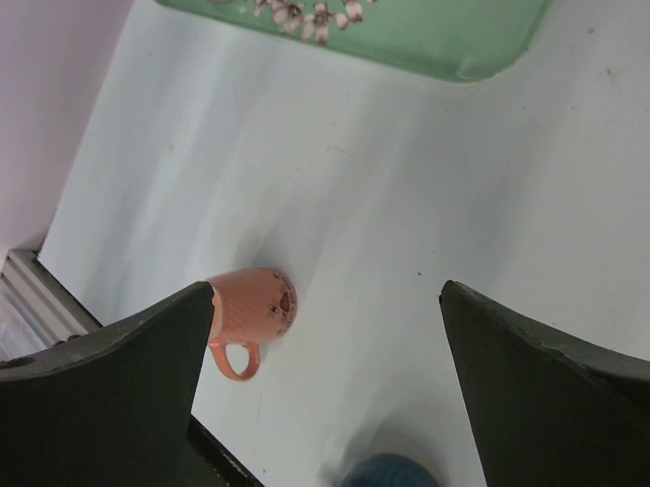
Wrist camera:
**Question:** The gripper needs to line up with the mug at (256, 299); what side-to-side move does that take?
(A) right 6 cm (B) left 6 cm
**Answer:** B

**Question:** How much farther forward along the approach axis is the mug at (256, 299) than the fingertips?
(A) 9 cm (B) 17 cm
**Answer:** A

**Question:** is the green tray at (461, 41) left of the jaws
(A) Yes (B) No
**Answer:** B

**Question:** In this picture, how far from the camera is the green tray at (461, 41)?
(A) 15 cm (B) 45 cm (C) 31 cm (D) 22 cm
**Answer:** C

